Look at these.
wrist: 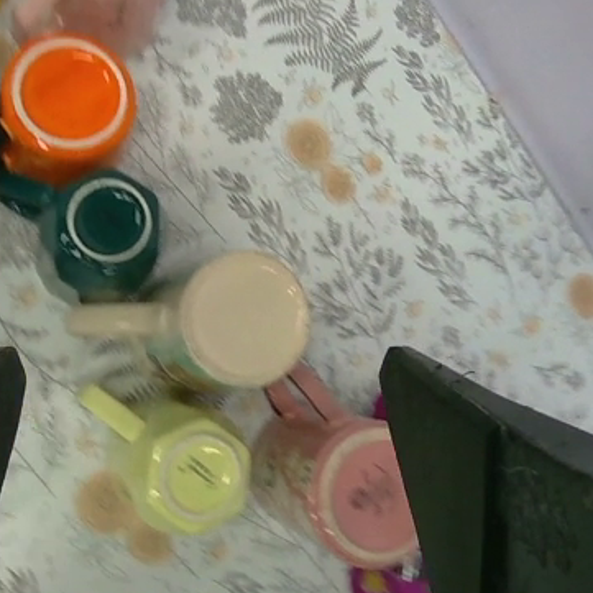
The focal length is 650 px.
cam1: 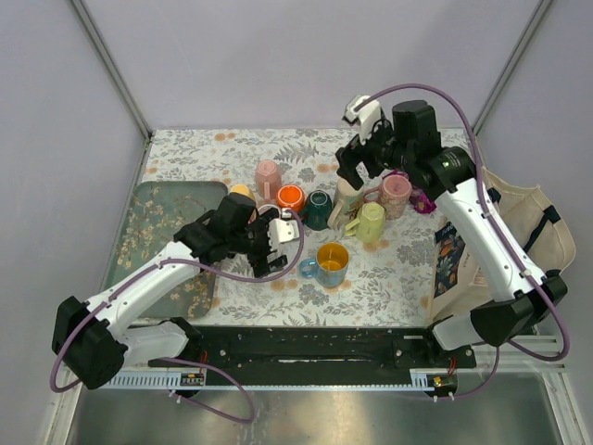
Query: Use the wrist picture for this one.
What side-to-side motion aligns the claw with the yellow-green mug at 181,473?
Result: 1.1cm left
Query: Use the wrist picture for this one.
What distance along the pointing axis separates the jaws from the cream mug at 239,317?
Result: 12.7cm
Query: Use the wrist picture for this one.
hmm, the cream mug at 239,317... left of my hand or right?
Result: right
